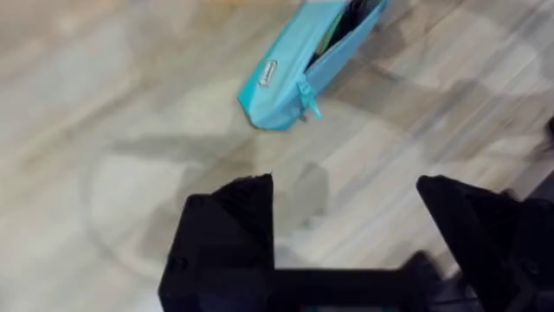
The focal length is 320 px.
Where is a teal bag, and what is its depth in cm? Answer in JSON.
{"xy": [295, 73], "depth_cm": 32.8}
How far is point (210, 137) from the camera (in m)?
0.40
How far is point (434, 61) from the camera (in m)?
0.48
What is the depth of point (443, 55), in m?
0.48
